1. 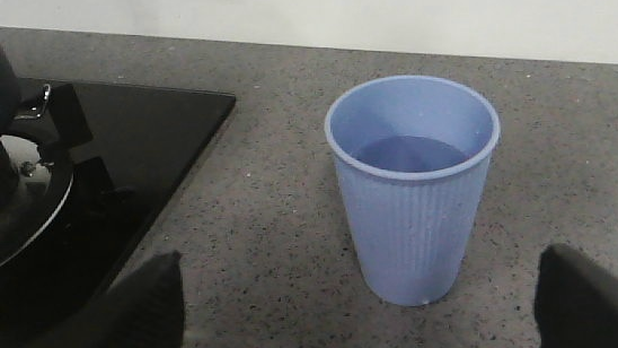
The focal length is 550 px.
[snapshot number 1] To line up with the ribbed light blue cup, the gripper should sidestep right.
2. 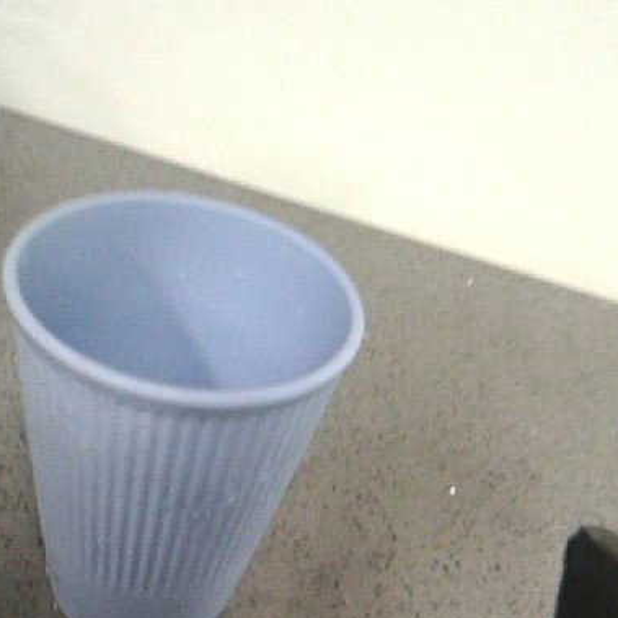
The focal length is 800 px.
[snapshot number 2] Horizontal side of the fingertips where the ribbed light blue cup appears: left
